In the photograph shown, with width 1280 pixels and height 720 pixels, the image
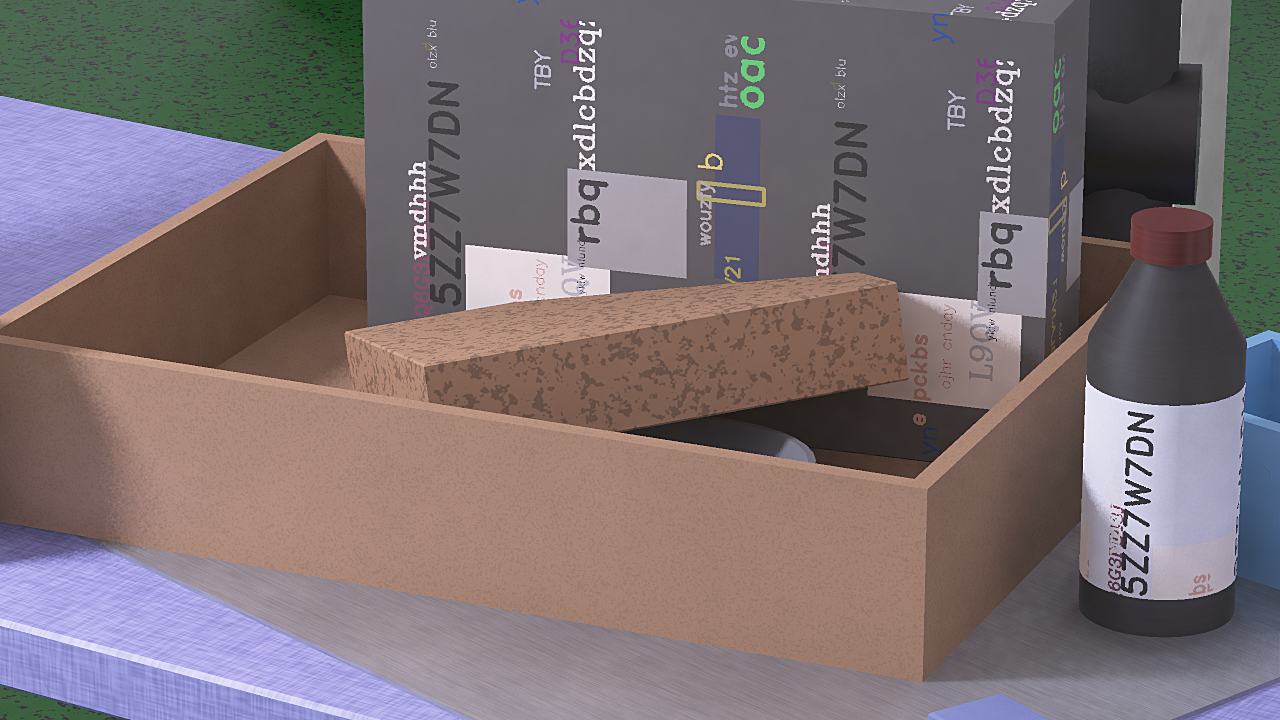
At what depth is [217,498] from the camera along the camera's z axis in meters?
1.883

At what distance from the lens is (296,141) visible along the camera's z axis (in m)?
4.621

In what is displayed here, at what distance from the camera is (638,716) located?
68.96 inches

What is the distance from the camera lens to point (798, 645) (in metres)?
1.798

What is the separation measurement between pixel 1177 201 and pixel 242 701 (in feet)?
1.671

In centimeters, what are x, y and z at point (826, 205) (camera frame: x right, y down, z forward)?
(7.5, -6.2, 196.3)

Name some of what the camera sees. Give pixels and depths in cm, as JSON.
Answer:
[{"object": "box", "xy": [643, 351], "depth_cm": 189.9}]

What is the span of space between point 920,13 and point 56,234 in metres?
0.525

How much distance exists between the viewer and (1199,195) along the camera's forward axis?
11.439ft

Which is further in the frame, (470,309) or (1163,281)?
(470,309)

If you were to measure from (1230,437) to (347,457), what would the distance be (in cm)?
33.1

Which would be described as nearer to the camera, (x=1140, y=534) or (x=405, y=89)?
(x=1140, y=534)

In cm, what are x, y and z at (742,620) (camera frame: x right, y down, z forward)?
(3.8, 9.6, 180.4)

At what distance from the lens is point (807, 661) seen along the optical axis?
1799mm

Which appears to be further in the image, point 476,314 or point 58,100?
point 58,100

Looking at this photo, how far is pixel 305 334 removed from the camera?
2.131 meters

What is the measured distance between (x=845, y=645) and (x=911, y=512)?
61 millimetres

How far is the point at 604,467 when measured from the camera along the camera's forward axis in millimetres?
1808
